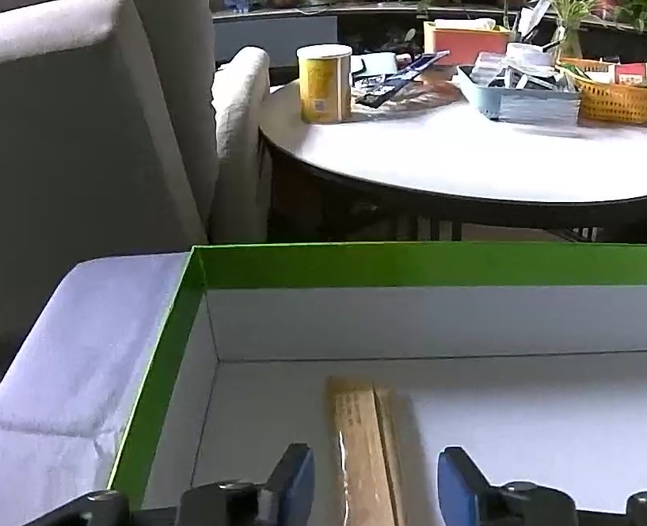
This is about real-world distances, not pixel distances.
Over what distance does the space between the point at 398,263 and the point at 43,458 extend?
18.9cm

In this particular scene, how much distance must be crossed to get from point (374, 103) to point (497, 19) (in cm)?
152.3

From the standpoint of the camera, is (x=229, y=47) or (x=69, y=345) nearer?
(x=69, y=345)

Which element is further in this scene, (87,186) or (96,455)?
(87,186)

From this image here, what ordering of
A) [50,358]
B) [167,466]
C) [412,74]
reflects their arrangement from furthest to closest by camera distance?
[412,74] > [50,358] > [167,466]

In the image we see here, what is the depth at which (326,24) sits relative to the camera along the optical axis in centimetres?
221.4

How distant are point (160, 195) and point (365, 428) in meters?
0.40

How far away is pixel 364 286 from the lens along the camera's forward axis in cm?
27.2

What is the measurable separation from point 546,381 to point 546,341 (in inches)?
0.85

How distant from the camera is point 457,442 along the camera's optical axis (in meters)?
0.24

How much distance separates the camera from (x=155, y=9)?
0.50m

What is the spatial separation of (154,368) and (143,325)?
135 millimetres

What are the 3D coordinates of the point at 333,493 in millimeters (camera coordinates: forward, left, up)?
(225, -3, -91)

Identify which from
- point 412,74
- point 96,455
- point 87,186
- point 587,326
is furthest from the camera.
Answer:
point 412,74

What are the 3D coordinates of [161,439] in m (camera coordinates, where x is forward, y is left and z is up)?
(0.200, 0.058, -0.061)

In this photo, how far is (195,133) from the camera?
627 mm

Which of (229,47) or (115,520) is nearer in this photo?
(115,520)

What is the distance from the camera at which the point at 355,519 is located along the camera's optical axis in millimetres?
203

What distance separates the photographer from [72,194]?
0.54m

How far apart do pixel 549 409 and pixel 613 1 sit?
2538 mm

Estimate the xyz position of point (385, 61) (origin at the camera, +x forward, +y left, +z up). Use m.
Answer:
(1.071, -0.110, 0.381)

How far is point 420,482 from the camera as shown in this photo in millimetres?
227

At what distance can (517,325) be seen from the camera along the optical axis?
27.9 centimetres
